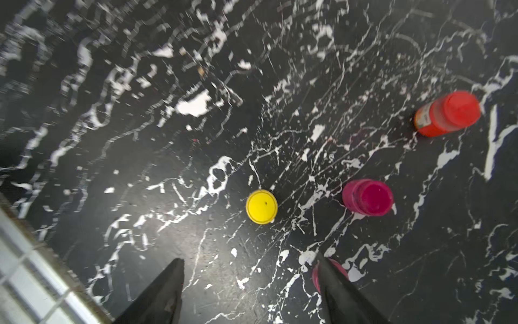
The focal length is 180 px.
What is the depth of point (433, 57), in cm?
21.3
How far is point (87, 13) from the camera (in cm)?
23.1
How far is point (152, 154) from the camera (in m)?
0.21
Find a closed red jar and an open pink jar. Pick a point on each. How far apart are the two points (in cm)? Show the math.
Closed red jar: pixel (448, 113), depth ≈ 17.2 cm
Open pink jar: pixel (367, 197), depth ≈ 16.8 cm
Difference in the image plane ≈ 10.9 cm
Depth difference = 17.2 − 16.8 = 0.4 cm
Total distance = √(difference in the image plane² + depth difference²) = √(10.9² + 0.4²) = 10.9 cm
